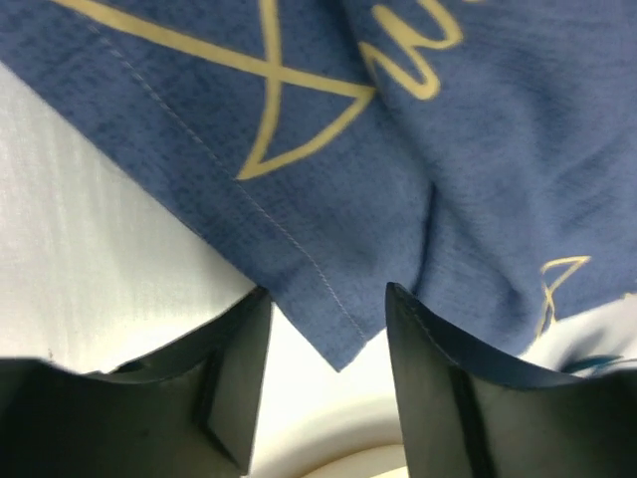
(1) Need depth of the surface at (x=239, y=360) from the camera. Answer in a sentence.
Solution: It's about 0.096 metres away.
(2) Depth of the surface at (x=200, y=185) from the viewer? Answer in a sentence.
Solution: Its depth is about 0.108 metres.
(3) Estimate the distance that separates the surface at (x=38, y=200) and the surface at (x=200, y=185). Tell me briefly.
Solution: approx 0.040 metres
